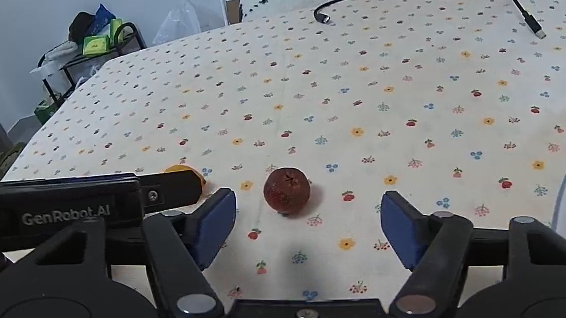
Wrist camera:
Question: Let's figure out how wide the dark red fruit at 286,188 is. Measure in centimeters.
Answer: 2.5cm

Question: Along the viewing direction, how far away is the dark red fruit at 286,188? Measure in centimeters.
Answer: 19.7cm

